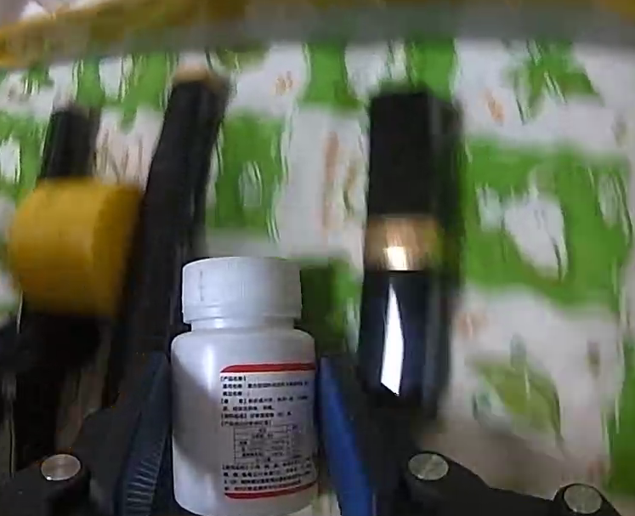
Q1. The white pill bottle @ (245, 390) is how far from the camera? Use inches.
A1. 4.0 inches

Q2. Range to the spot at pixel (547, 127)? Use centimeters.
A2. 11.4 centimeters

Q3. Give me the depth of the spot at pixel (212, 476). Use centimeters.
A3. 10.0 centimeters

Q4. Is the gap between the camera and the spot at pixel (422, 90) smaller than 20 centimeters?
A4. Yes

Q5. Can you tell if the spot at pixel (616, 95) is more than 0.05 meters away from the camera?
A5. Yes

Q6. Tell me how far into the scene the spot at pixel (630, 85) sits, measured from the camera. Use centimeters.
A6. 10.6 centimeters

